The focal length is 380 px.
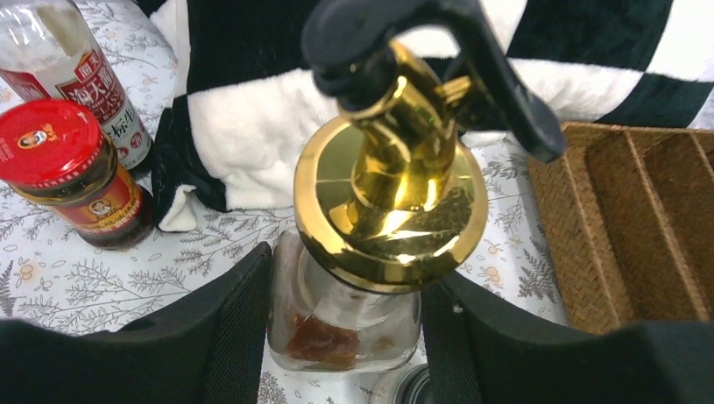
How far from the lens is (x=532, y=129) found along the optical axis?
0.206 ft

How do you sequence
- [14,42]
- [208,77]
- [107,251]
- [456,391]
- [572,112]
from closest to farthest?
[456,391]
[14,42]
[208,77]
[107,251]
[572,112]

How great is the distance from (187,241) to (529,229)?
1.173 ft

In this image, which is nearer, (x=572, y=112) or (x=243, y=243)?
(x=243, y=243)

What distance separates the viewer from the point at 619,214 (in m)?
0.408

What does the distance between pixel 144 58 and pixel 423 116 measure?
48.8 centimetres

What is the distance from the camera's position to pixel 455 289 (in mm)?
99

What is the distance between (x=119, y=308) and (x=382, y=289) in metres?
0.325

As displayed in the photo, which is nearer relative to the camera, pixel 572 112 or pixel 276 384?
pixel 276 384

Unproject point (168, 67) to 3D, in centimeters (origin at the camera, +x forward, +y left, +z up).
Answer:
(44.1, 22.3, 16.0)

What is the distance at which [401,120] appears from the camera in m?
0.060

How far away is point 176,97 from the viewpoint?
33.3 cm

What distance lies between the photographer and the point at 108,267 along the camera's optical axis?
332mm

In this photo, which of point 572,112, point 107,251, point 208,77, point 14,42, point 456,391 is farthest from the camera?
point 572,112

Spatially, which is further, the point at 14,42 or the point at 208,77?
the point at 208,77

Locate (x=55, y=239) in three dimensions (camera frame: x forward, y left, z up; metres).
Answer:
(0.336, 0.275, -0.034)

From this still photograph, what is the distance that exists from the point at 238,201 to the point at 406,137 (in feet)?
1.071

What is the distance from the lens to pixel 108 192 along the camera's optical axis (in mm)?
272

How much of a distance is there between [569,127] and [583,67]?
6.9cm

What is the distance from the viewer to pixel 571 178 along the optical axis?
0.369 metres

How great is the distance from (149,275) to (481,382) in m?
0.337

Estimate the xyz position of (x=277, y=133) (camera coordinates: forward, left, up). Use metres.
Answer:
(0.331, 0.070, 0.060)

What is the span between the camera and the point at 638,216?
38.5 cm
